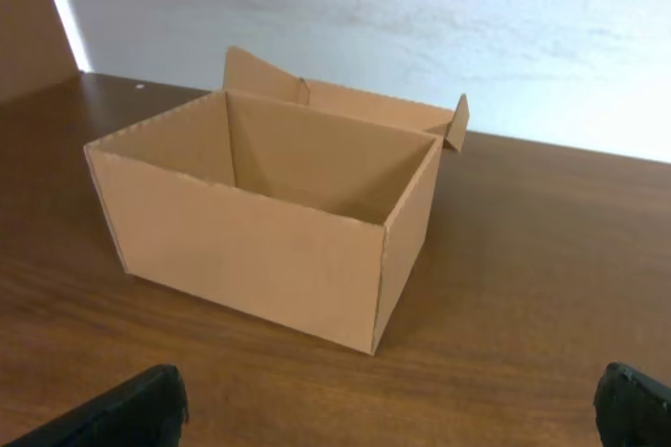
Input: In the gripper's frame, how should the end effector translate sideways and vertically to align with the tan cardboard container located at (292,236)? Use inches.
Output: Go 2.2 inches to the left and 1.2 inches down.
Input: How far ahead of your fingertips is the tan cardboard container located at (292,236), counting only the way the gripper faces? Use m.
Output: 0.139 meters ahead.
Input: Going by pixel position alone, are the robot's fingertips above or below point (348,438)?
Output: The robot's fingertips appear above point (348,438) in the shot.
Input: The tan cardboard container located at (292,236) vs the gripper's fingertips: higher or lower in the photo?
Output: The tan cardboard container located at (292,236) is higher in the photo.
